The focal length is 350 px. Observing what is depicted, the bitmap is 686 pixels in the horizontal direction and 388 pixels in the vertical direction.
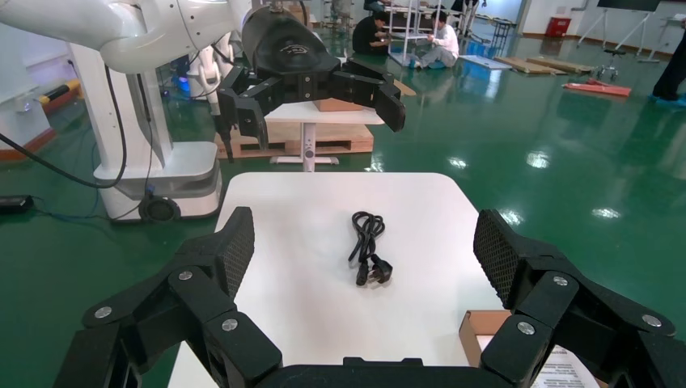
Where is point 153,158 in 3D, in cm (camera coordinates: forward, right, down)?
(181.2, -99.1, -20.6)

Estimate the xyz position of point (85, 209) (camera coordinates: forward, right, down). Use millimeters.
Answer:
(2011, -1495, 68)

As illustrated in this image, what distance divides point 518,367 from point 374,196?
2.548 ft

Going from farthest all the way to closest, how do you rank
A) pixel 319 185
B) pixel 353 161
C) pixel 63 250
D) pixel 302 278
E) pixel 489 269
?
pixel 353 161 > pixel 63 250 > pixel 319 185 > pixel 302 278 > pixel 489 269

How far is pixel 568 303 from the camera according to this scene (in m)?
0.091

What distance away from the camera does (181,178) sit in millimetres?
1852

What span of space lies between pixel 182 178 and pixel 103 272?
1.870 ft

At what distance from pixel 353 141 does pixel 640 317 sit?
2.707 m

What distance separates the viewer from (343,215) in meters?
0.785

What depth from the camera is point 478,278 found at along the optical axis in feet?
2.057

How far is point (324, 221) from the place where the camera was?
771 mm

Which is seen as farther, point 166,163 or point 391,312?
point 166,163

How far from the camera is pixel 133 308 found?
8.9 centimetres

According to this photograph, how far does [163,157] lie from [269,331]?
5.421 ft

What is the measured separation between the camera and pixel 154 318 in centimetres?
9.1

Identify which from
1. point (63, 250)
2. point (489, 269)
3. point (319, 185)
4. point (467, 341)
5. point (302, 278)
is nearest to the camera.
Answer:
point (489, 269)

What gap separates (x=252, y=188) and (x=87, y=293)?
3.802 feet

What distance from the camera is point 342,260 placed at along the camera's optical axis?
668 millimetres

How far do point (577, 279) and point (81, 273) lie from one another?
1994mm

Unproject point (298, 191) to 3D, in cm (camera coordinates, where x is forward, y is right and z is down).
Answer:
(87.2, -11.6, -1.7)

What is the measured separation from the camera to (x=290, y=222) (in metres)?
0.767

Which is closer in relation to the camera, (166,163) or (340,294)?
(340,294)

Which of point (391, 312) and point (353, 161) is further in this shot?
point (353, 161)
